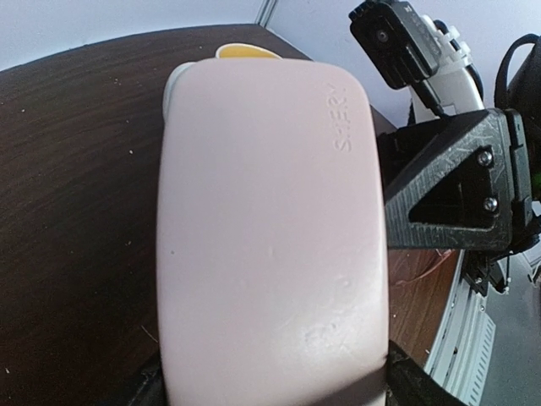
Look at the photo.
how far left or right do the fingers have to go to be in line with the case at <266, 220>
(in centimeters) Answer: 0.4 cm left
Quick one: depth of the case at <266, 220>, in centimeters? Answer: 7.7 cm
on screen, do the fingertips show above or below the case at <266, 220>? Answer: below
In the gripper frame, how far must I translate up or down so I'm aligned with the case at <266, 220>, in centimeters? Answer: 5.3 cm up
